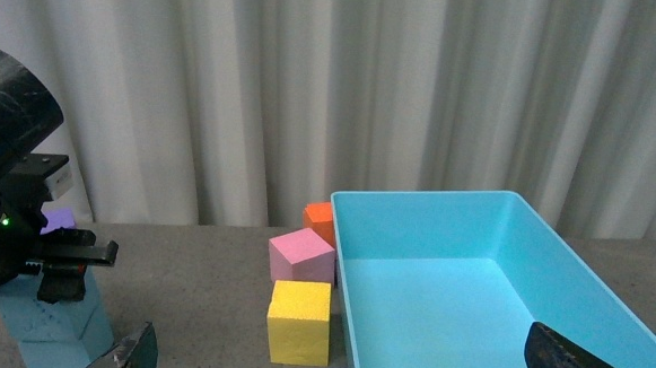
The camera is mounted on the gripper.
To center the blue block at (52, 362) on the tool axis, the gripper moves 23.9 centimeters left and 24.8 centimeters down.
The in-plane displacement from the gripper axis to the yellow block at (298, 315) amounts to 0.6 centimeters left and 21.4 centimeters down.
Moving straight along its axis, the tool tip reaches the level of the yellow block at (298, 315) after 25.8 centimeters.
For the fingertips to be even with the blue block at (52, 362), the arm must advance 22.7 centimeters.
